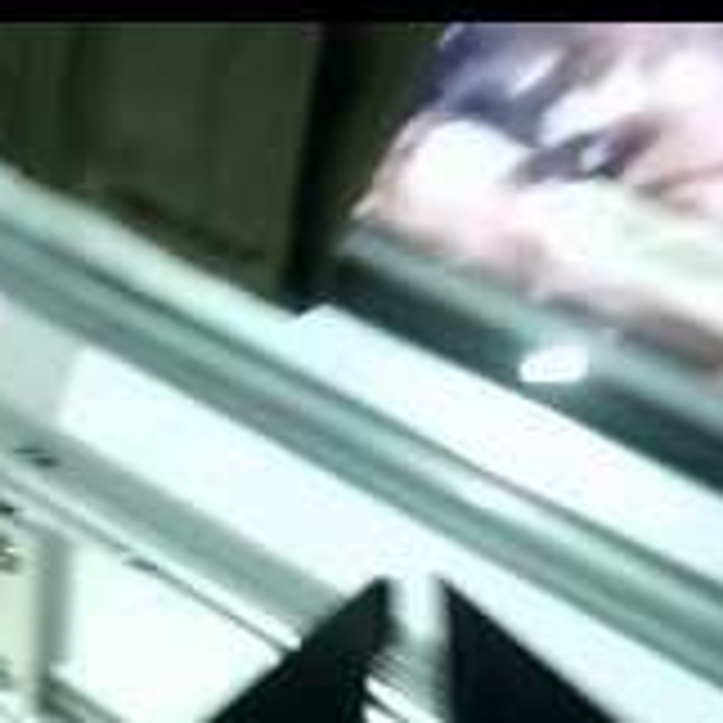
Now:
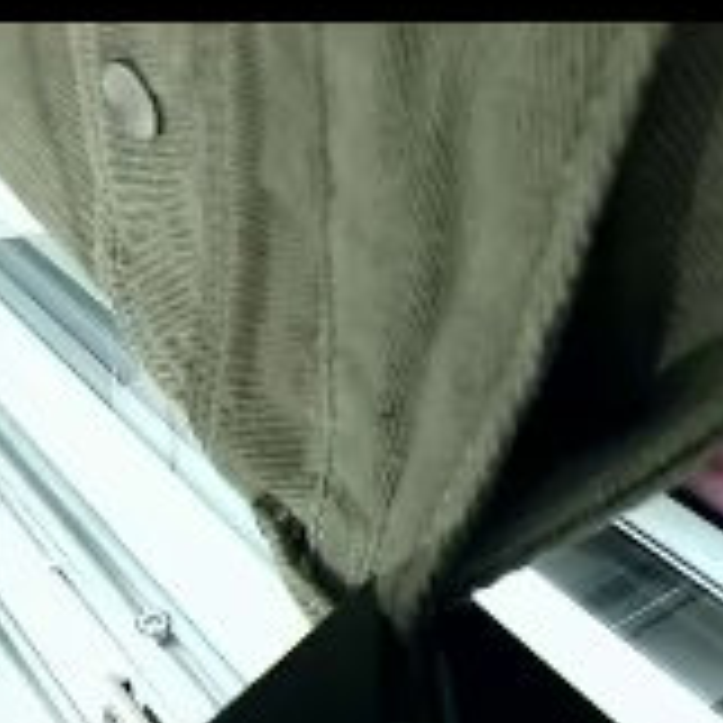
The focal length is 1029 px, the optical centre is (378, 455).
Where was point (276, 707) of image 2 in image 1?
on the gripper
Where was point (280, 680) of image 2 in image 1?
on the gripper
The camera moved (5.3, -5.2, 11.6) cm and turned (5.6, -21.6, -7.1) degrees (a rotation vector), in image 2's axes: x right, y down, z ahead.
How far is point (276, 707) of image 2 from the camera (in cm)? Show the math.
Match in image 1: it moves with the camera, so can't triangulate
Estimated depth: about 13.7 cm
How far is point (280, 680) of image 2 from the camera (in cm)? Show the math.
Match in image 1: it moves with the camera, so can't triangulate
Estimated depth: about 14.6 cm
